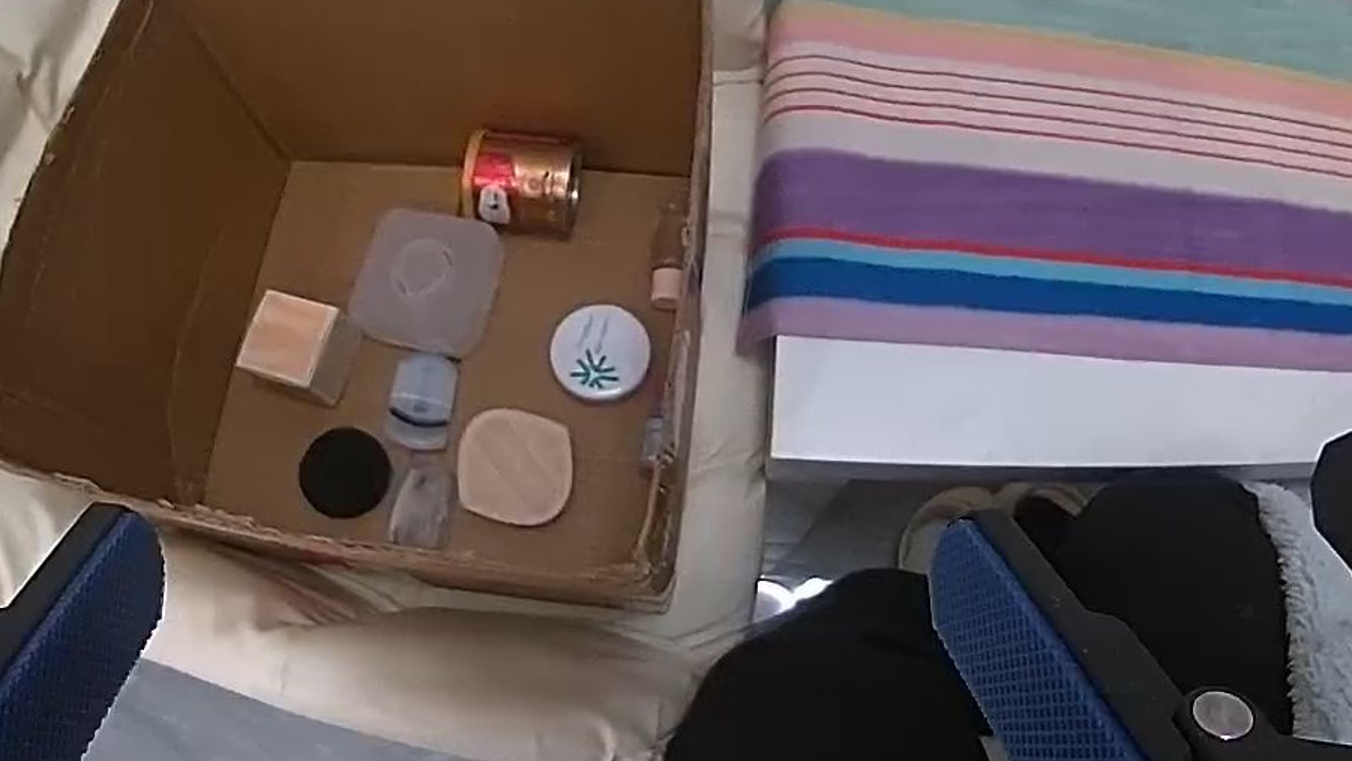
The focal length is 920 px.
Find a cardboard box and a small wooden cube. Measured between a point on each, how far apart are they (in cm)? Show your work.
Cardboard box: at (278, 87), depth ~ 54.4 cm
Small wooden cube: at (303, 345), depth ~ 51.1 cm
Gap across the image ~ 15.6 cm
Depth gap = 54.4 - 51.1 = 3.3 cm
Total distance = sqrt(gap across the image**2 + depth gap**2) = sqrt(15.6**2 + 3.3**2) = 15.9 cm
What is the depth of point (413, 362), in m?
0.528
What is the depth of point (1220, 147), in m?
0.473
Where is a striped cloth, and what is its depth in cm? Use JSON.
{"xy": [1087, 101], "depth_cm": 50.3}
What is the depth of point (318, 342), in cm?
51.0
